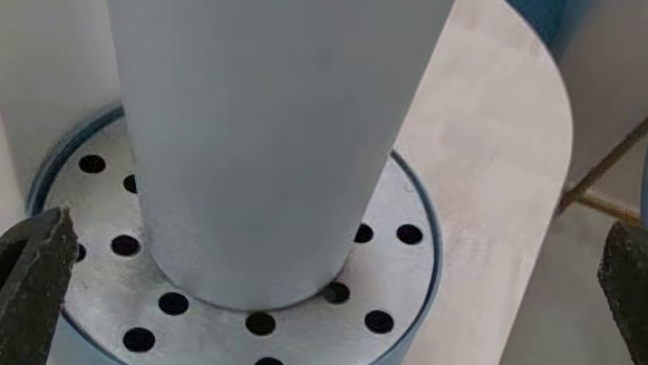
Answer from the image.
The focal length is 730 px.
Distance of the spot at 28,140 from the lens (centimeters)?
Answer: I'd say 19.7 cm.
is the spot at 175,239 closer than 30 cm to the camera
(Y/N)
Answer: Y.
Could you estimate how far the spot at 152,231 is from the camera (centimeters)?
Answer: Roughly 18.9 cm from the viewpoint.
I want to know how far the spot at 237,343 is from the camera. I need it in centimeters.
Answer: Its depth is about 18.7 cm.
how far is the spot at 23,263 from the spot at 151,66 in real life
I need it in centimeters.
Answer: It comes to 4.9 cm.
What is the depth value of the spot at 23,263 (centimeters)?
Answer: Around 10.5 cm.
